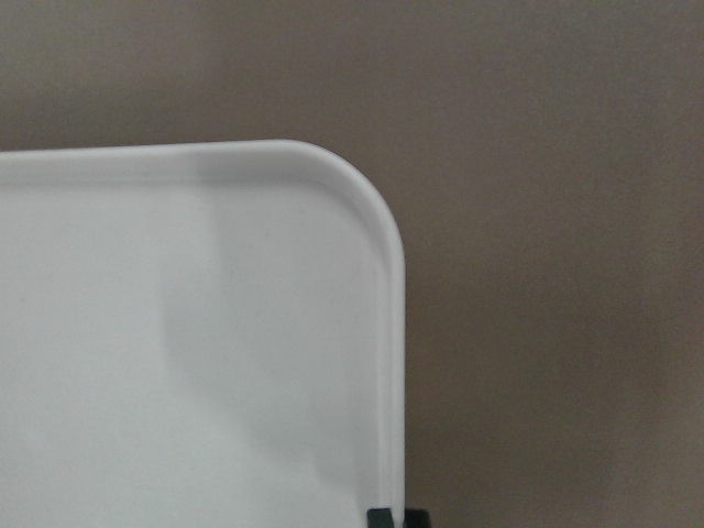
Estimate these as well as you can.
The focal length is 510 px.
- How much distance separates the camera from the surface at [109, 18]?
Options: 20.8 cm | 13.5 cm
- 20.8 cm
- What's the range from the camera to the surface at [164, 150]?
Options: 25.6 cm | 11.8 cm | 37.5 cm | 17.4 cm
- 17.4 cm
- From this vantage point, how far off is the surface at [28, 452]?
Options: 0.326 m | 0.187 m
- 0.187 m
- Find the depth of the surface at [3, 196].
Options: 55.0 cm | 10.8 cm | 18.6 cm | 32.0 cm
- 18.6 cm
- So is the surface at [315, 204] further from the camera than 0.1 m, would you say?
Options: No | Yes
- Yes
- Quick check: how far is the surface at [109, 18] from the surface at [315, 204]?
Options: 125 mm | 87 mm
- 125 mm
